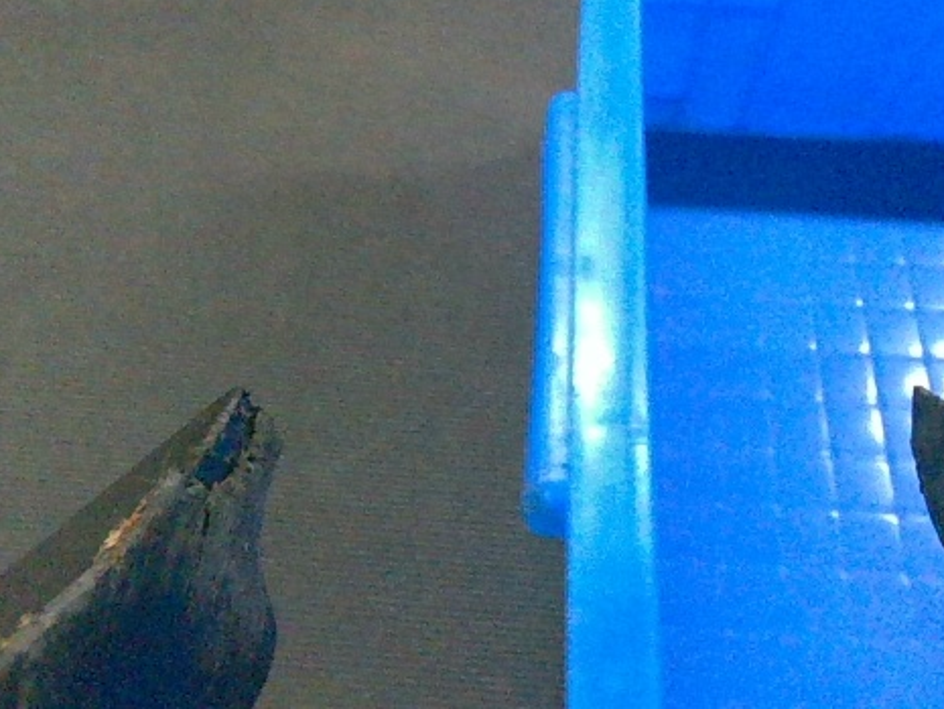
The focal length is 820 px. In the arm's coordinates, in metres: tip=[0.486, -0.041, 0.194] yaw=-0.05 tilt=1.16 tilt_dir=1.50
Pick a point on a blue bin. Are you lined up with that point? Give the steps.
Blue bin: pixel (855, 145)
Where the gripper would land if it went straight down: (583, 546)
Offset right in the image ≈ 0.148 m
Offset up in the image ≈ 0.220 m
Image right, in the arm's axes = (cos(yaw), sin(yaw)) = (cos(-0.05), sin(-0.05)) = (0.999, -0.050)
Image up, in the arm's axes = (-sin(yaw), cos(yaw)) = (0.050, 0.999)
Move = offset right × image right + offset up × image up = 0.148 × (0.999, -0.050) + 0.220 × (0.050, 0.999) = (0.159, 0.212) m
Goal = tip + move = (0.486, -0.041) + (0.159, 0.212) = (0.645, 0.171) m
Length of the move = √(0.159² + 0.212²) = 0.265 m
Lined up (within 0.02 m)? 0.265 ≥ 0.02, so no
